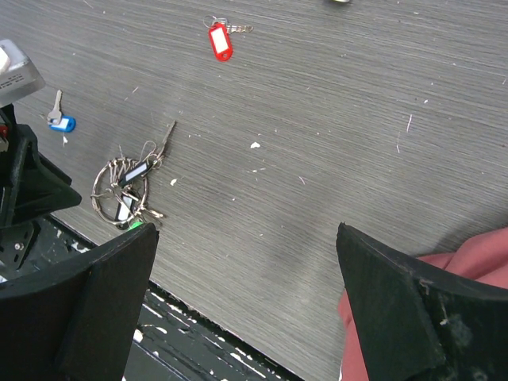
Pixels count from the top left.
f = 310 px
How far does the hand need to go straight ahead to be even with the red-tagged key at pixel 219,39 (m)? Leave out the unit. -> 0.293
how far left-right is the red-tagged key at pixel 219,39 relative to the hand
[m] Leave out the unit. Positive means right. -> -0.034
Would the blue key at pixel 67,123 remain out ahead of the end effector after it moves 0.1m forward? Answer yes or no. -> yes
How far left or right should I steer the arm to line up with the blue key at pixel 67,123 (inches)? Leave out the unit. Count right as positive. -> -9.9
